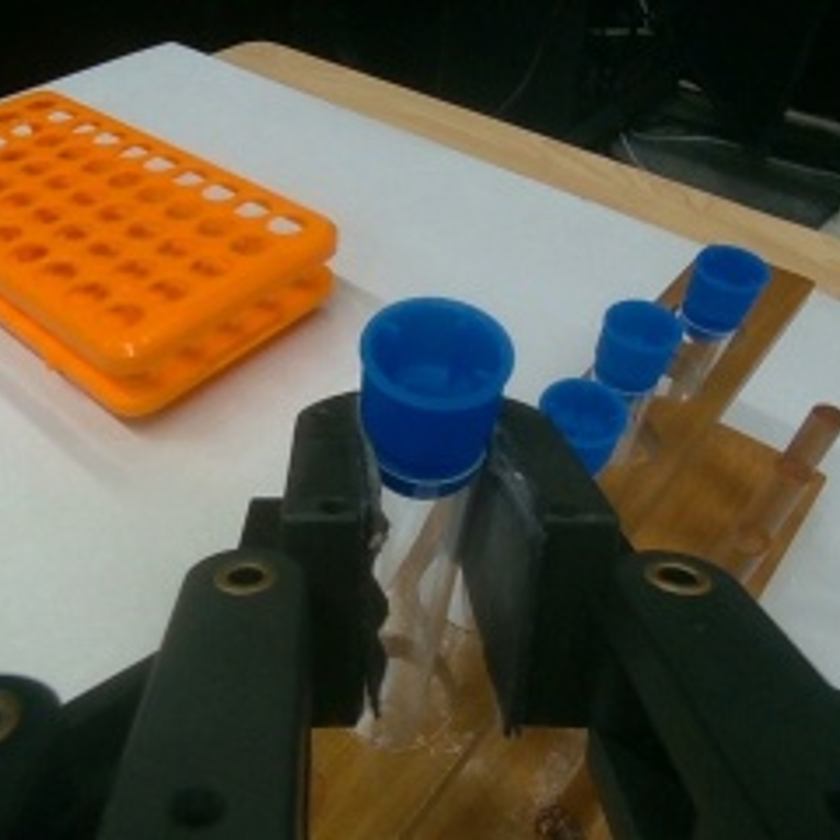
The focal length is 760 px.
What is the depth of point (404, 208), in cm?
44.3
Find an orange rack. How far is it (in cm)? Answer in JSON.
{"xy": [134, 257], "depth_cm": 32.2}
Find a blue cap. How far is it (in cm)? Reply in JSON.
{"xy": [733, 271], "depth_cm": 18.0}
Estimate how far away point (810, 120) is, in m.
1.92
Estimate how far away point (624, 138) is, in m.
1.87
